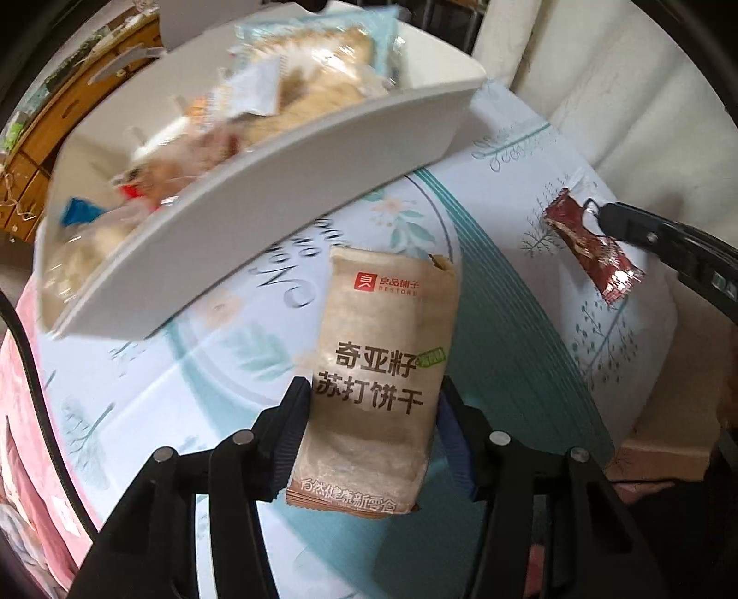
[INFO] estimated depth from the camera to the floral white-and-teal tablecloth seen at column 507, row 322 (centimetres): 17.6
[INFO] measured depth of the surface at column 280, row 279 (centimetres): 17.8
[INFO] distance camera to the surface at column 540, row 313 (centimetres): 17.9
